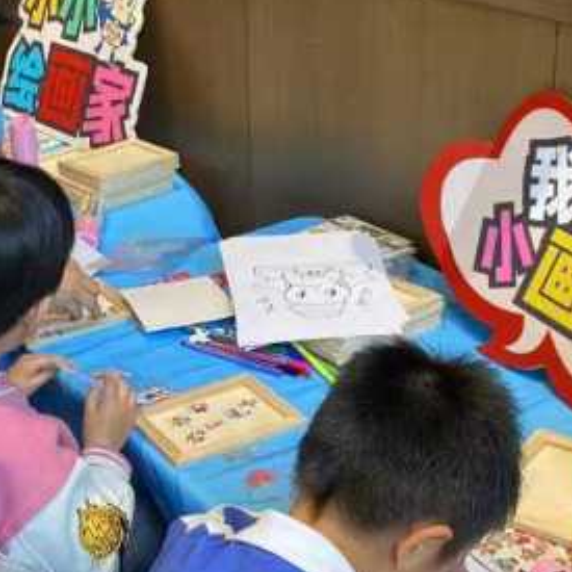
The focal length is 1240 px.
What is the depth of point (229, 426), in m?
1.771
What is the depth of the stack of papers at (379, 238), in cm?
213.9
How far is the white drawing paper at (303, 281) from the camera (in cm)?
203.3
